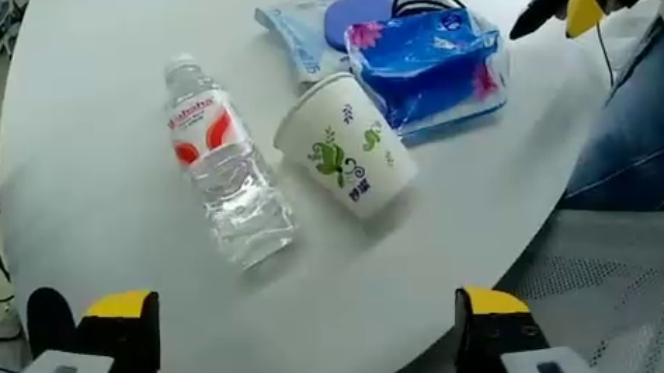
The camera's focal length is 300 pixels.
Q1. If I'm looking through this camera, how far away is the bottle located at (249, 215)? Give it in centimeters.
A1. The distance between the lens and the bottle located at (249, 215) is 18.3 centimeters.

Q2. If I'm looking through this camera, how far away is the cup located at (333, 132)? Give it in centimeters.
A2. The distance between the lens and the cup located at (333, 132) is 17.6 centimeters.

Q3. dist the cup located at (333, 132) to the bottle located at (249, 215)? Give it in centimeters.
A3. The vector from the cup located at (333, 132) to the bottle located at (249, 215) has a length of 7.4 centimeters.

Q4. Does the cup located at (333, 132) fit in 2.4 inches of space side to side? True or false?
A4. false

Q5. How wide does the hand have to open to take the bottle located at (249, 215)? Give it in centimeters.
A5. The width of the bottle located at (249, 215) is 4.6 centimeters.

